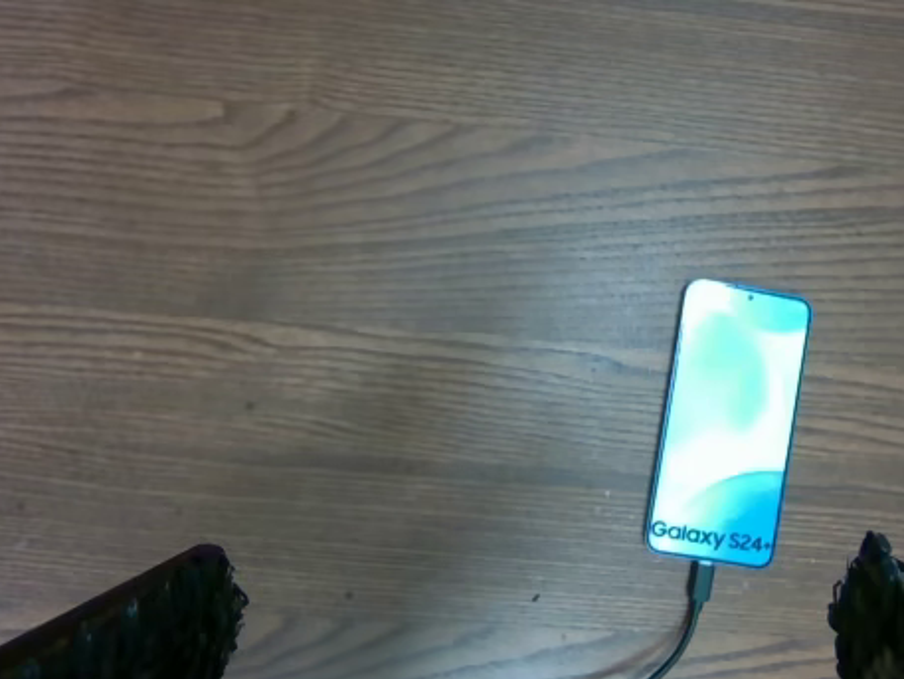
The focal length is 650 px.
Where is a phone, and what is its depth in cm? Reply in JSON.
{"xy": [726, 446], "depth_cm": 36.9}
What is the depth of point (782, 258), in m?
0.381
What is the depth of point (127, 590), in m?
0.077
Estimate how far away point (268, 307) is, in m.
0.358
